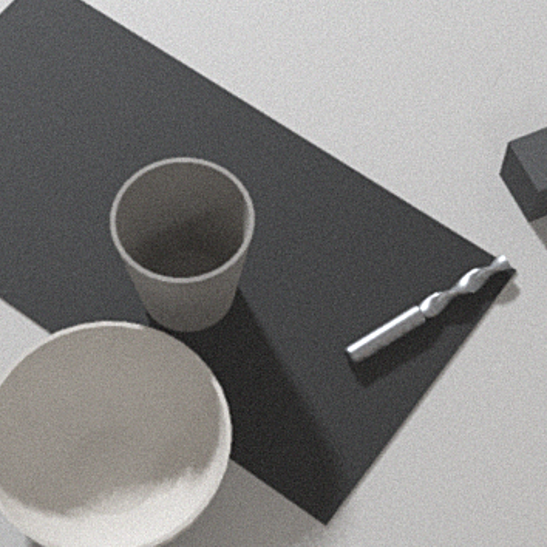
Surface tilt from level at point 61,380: 58 deg
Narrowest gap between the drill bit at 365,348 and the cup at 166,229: 7.9 cm
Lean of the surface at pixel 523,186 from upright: 0 deg
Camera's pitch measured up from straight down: 28 deg
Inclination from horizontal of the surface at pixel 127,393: 43 deg
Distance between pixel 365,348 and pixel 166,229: 15.0 cm
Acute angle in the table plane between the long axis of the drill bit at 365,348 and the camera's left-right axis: 34 deg
